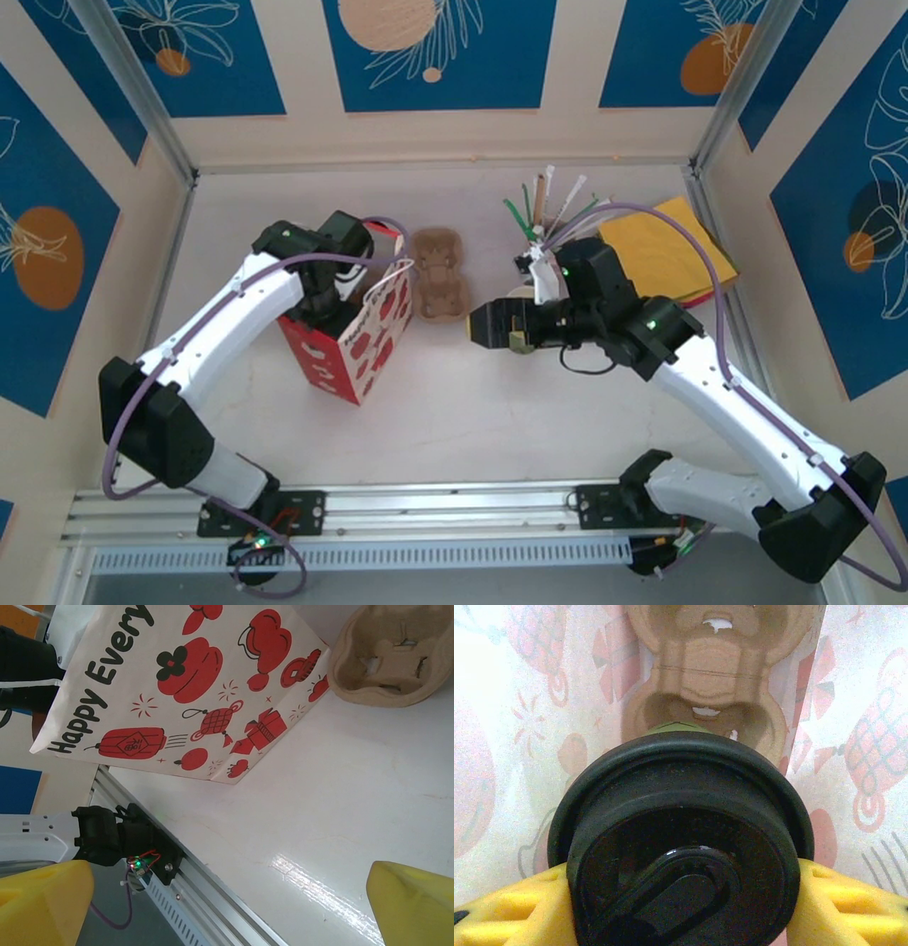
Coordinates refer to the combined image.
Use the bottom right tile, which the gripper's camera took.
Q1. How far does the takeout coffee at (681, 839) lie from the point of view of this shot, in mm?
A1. 75 millimeters

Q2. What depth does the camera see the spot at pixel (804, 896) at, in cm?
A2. 8.0 centimeters

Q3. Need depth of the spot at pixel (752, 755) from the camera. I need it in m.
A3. 0.083 meters

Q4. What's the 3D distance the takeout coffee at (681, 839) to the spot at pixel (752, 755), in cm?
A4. 3.2 centimeters

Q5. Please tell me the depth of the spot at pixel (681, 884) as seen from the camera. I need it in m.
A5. 0.077 meters

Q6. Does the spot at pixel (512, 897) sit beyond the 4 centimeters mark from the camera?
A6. Yes

